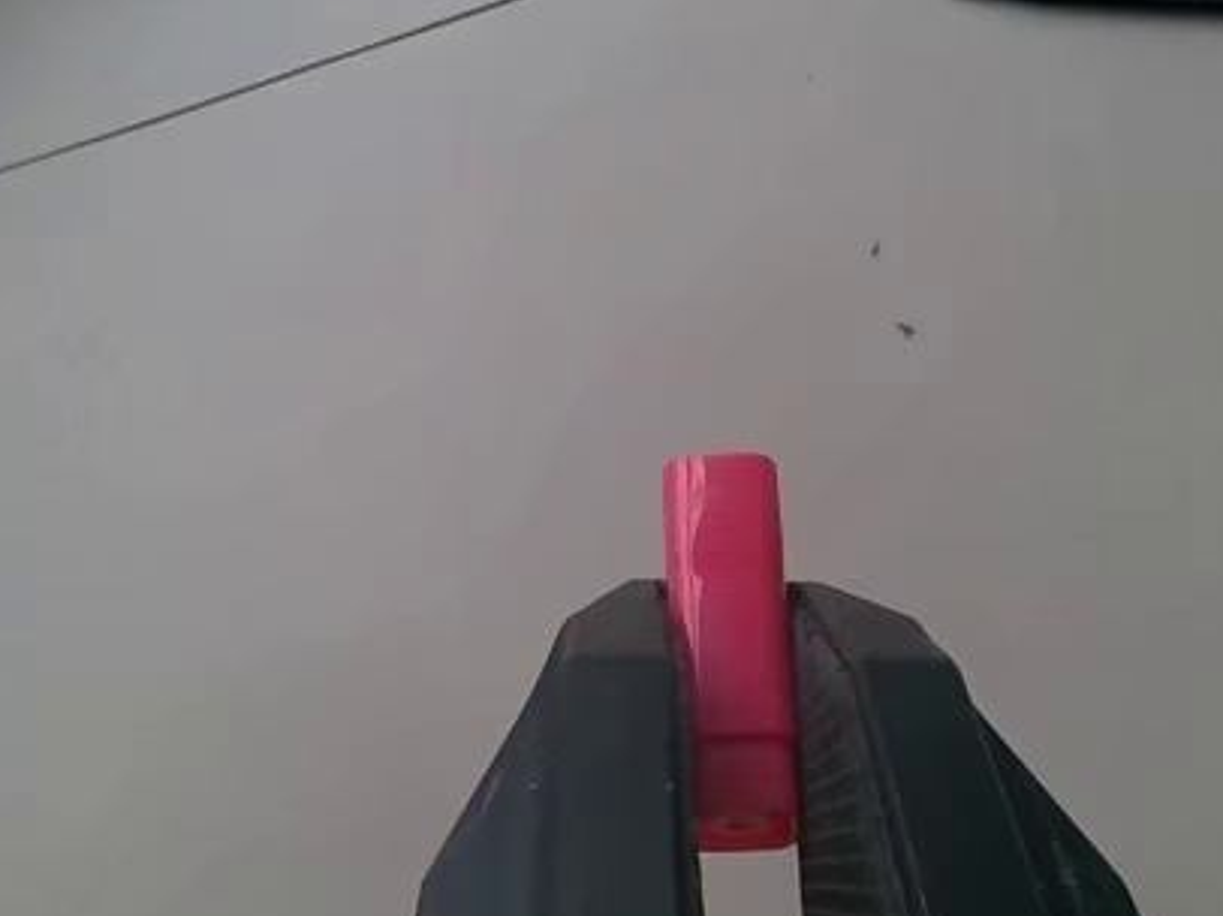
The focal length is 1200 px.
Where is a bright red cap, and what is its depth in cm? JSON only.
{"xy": [718, 498], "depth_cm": 9.7}
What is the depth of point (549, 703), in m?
0.077
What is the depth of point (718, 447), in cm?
14.6
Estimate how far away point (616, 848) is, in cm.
6.5
